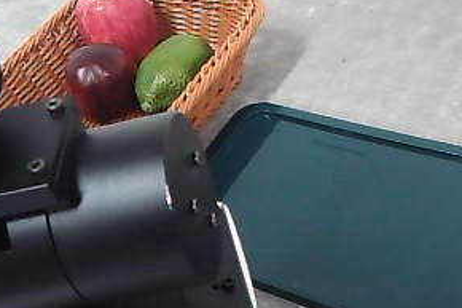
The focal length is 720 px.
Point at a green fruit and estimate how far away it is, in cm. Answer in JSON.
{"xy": [171, 69], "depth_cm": 56.8}
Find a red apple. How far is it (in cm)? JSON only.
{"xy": [123, 13], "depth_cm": 61.0}
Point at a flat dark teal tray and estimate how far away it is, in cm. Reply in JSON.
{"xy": [392, 227], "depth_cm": 48.4}
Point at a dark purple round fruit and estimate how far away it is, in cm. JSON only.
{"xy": [101, 75], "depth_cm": 57.5}
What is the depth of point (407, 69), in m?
0.598
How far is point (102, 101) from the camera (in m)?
0.585
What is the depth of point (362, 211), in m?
0.498
